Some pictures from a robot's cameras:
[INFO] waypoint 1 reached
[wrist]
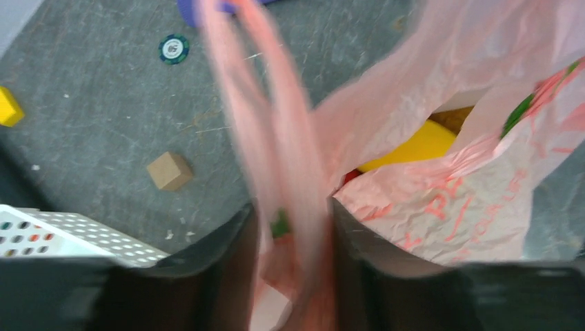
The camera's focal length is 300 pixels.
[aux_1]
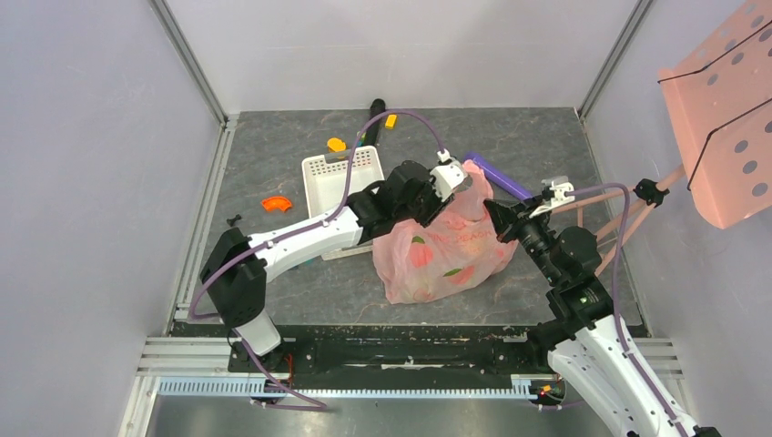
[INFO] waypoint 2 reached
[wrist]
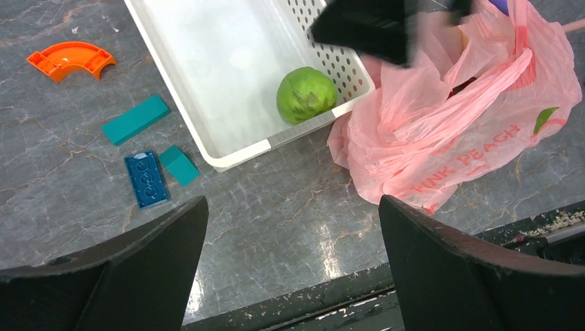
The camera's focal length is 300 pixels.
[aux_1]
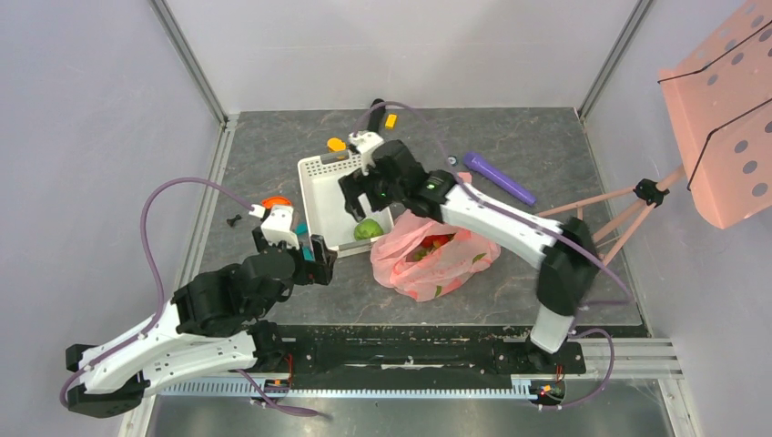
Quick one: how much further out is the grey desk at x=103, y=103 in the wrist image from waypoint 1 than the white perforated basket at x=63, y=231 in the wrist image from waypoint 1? ~4.3 inches
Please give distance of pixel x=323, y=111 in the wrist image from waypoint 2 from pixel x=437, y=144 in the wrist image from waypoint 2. ~5.1 inches
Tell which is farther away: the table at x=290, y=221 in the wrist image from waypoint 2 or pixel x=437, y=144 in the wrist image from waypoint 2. the table at x=290, y=221 in the wrist image from waypoint 2
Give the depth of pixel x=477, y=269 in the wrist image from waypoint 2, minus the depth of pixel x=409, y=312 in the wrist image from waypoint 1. 0.9 inches
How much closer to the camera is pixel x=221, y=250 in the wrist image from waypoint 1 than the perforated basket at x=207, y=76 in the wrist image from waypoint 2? 12.2 inches
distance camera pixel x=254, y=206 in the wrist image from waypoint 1 ~5.1 inches
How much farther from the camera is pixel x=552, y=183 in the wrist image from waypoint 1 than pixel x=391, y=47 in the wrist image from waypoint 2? 4.5 inches
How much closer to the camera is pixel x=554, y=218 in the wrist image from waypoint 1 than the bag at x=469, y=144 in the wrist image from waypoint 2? 3.2 inches
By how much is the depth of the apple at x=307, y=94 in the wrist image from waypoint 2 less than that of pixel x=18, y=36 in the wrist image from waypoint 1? 2.6 inches
